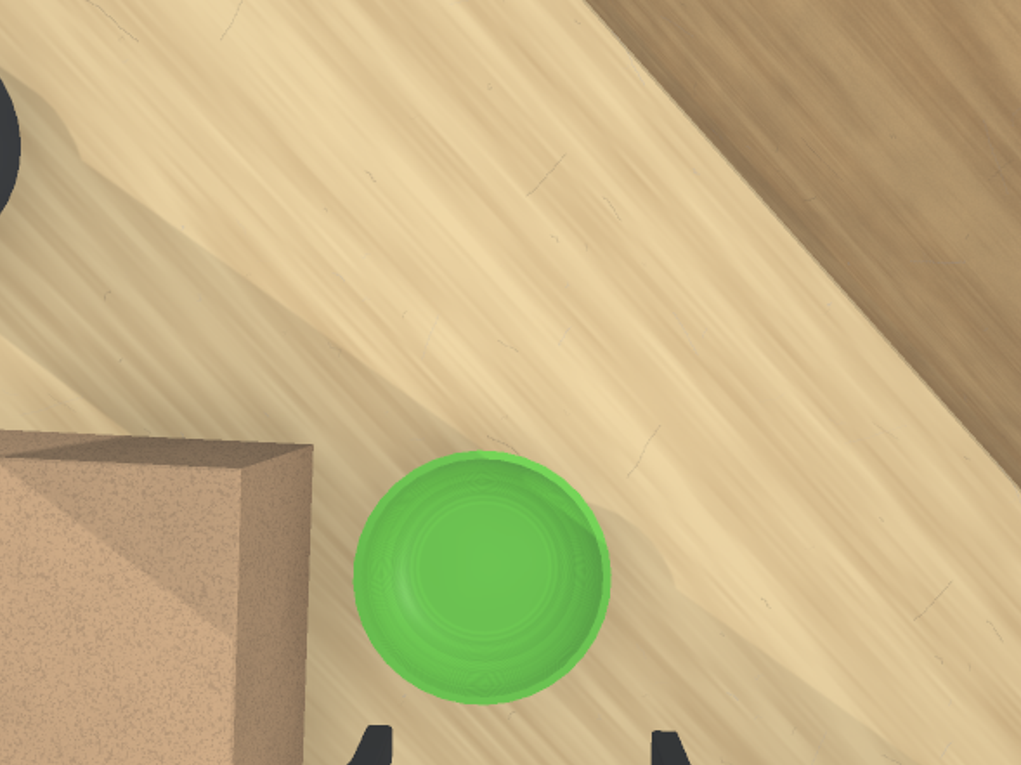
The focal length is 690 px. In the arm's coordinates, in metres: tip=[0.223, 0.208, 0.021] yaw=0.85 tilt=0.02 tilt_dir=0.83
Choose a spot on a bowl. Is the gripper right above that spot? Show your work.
Bowl: pixel (482, 578)
Going straight down, the gripper lands at: (516, 582)
Gap right in the picture ≈ -0.013 m
Gap up in the picture ≈ 0.002 m
Picture right, in the arm's axes = (cos(yaw), sin(yaw)) = (cos(0.85), sin(0.85)) = (0.660, 0.751)
Picture up, in the arm's axes = (-sin(yaw), cos(yaw)) = (-0.751, 0.660)
Move = gap right · picture right + gap up · picture up = -0.013 · (0.660, 0.751) + 0.002 · (-0.751, 0.660) = (-0.010, -0.008) m
Target = tip + move = (0.223, 0.208) + (-0.010, -0.008) = (0.213, 0.200) m
Length of the move = √((-0.010)² + (-0.008)²) = 0.013 m
Lined up (within 0.02 m)? 0.013 < 0.02, so yes
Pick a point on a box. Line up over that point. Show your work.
Box: pixel (134, 632)
Going straight down, the gripper lands at: (516, 582)
Gap right in the picture ≈ -0.109 m
Gap up in the picture ≈ 0.006 m, after correcting for the viewing angle (in raw pixels, the point is below the landing spot)
Picture right, in the arm's axes = (cos(yaw), sin(yaw)) = (cos(0.85), sin(0.85)) = (0.660, 0.751)
Picture up, in the arm's axes = (-sin(yaw), cos(yaw)) = (-0.751, 0.660)
Move = gap right · picture right + gap up · picture up = -0.109 · (0.660, 0.751) + 0.006 · (-0.751, 0.660) = (-0.076, -0.078) m
Target = tip + move = (0.223, 0.208) + (-0.076, -0.078) = (0.147, 0.130) m
Length of the move = √((-0.076)² + (-0.078)²) = 0.109 m
Lined up before moving (within 0.02 m)? 0.109 ≥ 0.02, so no
